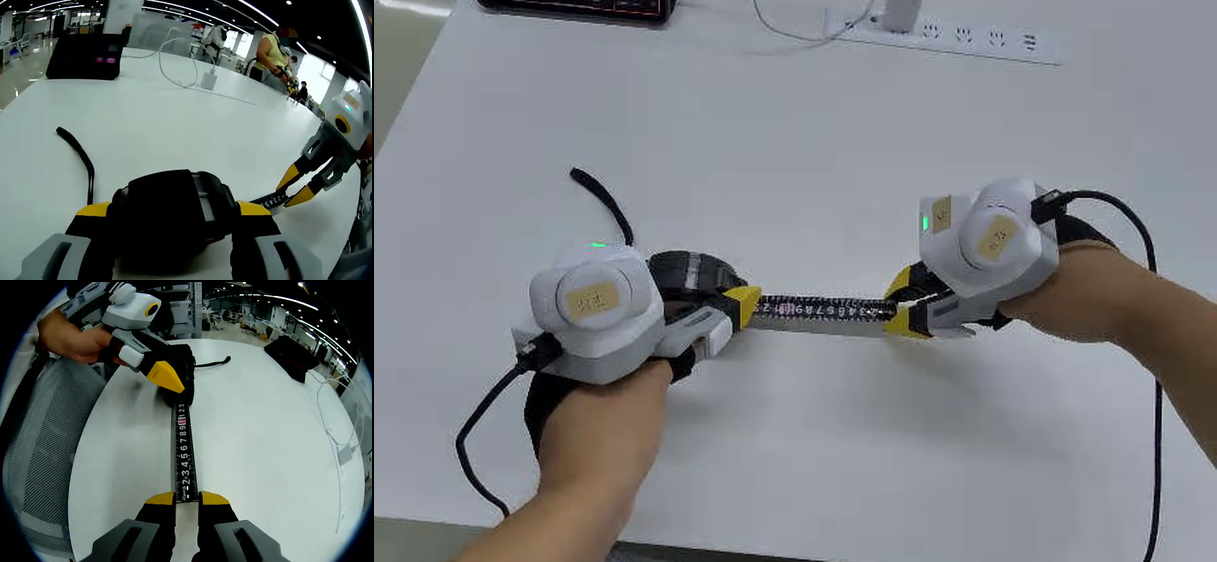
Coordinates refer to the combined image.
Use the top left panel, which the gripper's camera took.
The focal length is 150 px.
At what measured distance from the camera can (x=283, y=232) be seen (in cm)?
15.6

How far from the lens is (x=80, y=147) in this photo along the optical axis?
162 millimetres

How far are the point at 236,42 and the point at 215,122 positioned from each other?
6751mm

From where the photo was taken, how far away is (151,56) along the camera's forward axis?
708mm

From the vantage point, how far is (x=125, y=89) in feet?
1.109

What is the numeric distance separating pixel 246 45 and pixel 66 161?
6.894m

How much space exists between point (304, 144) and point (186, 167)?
19.56 inches

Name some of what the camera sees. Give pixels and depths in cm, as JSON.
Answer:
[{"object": "black tape measure case", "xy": [168, 211], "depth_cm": 7.1}, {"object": "dark tablet", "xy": [86, 56], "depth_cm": 30.4}]

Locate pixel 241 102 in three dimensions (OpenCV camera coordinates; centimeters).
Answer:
(20.3, -13.3, 51.2)

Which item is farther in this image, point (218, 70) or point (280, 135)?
point (218, 70)

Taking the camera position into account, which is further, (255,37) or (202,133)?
(255,37)

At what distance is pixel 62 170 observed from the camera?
0.138m

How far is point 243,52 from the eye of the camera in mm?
5250

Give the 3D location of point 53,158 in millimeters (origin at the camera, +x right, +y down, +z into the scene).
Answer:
(-176, 28, 144)

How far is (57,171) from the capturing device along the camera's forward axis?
13.4 cm

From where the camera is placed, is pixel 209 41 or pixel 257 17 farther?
pixel 257 17

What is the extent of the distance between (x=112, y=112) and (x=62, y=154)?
0.419ft

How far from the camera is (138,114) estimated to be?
27.2 centimetres
